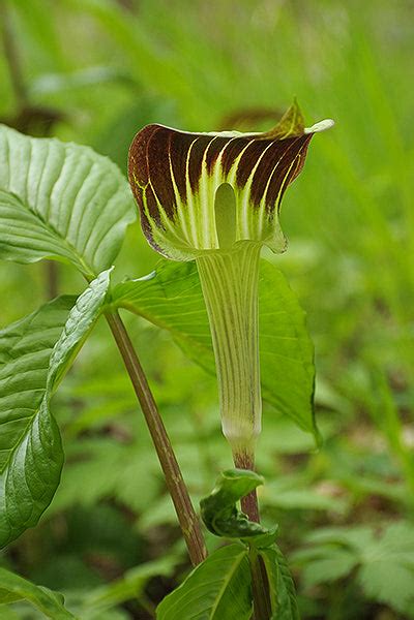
In camera coordinates, the plant stem located at (159, 443) has a depth of 0.341 meters.
The green flower tube lies at roughly 0.316 meters from the camera.
From the lens, the spot at pixel (143, 185) is about 0.307 meters away.
The plant stem located at (159, 443) lies at a distance from the green flower tube located at (222, 236) of about 0.067 meters.
